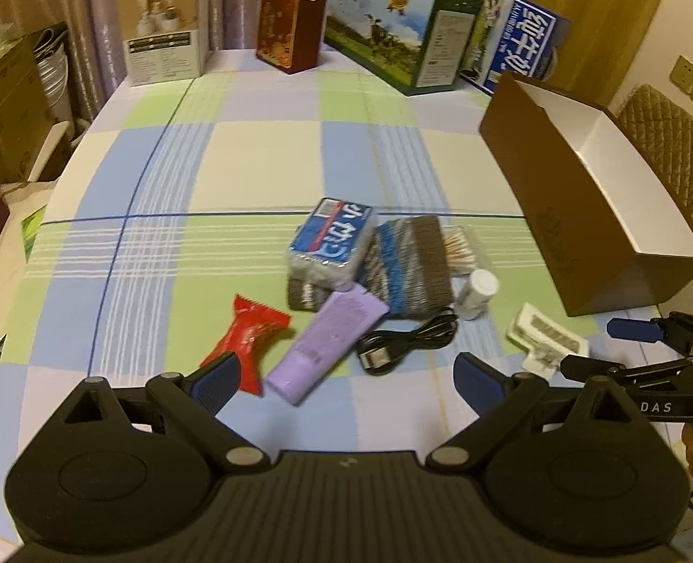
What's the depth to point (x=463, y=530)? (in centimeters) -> The camera is 4 cm from point (x=463, y=530).
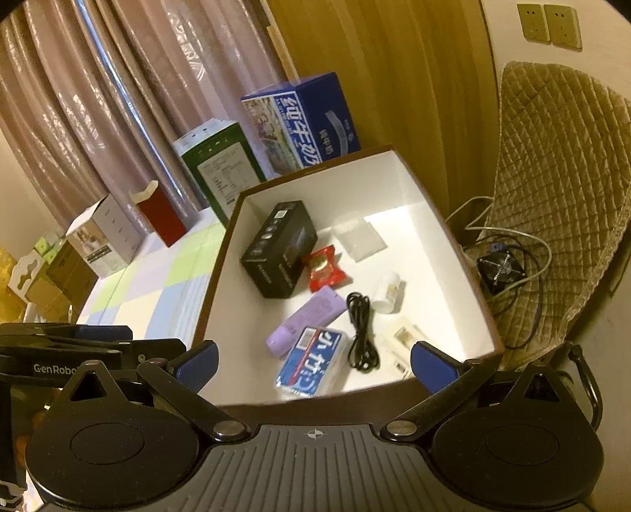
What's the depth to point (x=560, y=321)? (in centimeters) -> The camera is 47 cm from point (x=560, y=321).
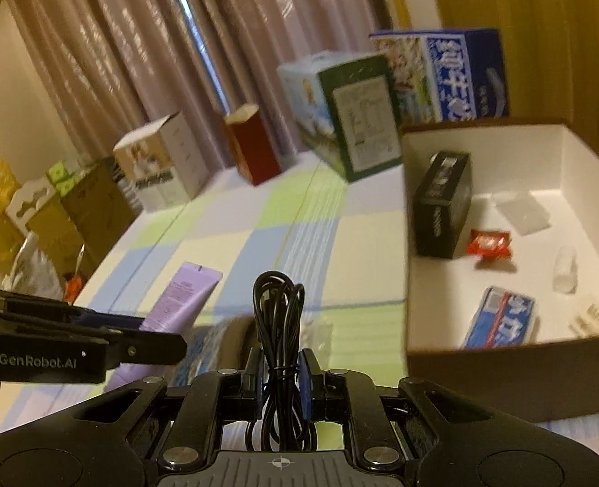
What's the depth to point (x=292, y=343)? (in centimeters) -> The camera is 14 cm from point (x=292, y=343).
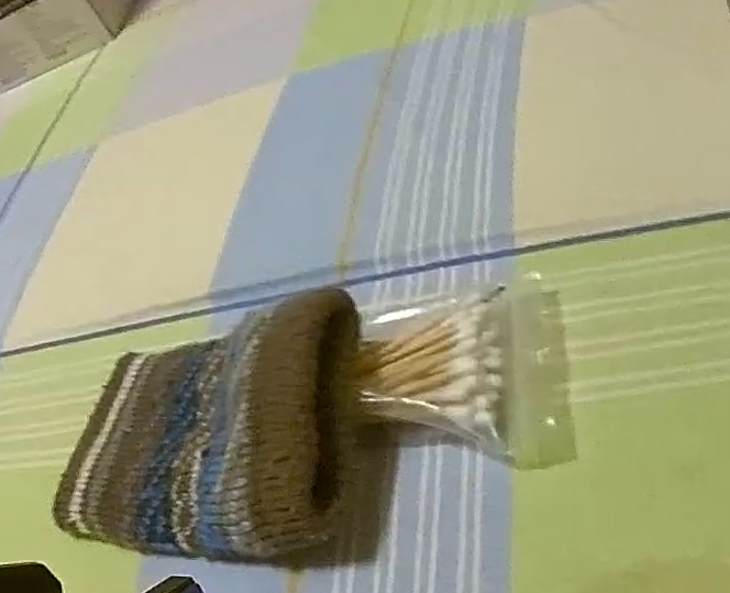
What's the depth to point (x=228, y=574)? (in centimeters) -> The camera is 28 cm from point (x=228, y=574).
